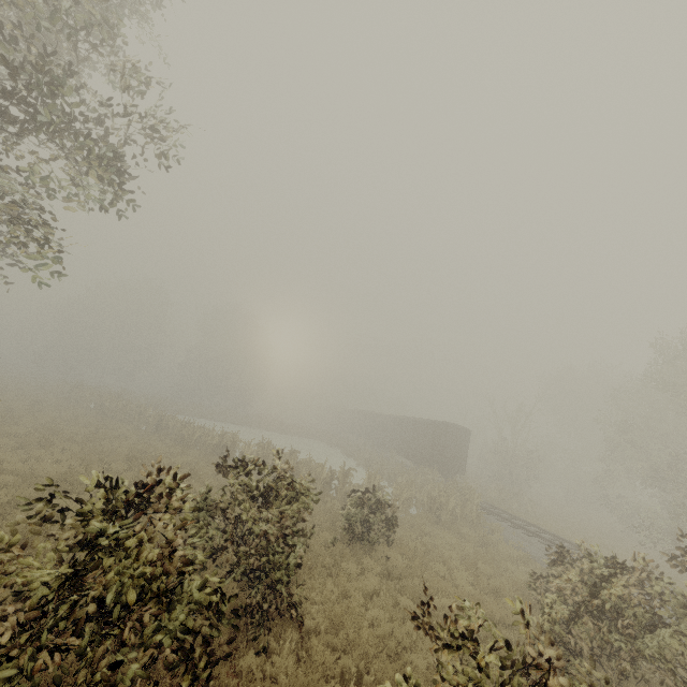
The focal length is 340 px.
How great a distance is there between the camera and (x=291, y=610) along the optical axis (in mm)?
6129

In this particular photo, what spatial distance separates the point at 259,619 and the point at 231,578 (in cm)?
83

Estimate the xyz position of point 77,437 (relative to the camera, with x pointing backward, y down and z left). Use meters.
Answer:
(-16.84, 4.61, 13.03)

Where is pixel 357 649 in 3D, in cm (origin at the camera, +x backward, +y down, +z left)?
(-621, 554, -26)

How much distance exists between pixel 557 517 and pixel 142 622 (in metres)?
31.3

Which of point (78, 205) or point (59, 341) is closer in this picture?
point (78, 205)

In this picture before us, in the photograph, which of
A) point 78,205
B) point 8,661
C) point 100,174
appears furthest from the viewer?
point 100,174

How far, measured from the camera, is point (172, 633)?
3.53m

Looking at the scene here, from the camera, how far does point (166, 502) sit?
4.55 m

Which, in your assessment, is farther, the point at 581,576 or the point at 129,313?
the point at 129,313

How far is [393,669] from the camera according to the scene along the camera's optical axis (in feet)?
18.5

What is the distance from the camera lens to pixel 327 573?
9.62 m

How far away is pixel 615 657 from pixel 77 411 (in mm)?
28109

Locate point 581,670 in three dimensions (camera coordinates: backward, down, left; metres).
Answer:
(-3.44, 3.27, -2.38)

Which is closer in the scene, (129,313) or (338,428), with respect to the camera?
(129,313)

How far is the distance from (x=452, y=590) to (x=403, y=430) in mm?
24153

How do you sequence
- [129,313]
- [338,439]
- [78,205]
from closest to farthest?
[78,205] → [338,439] → [129,313]

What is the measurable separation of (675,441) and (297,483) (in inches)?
1038
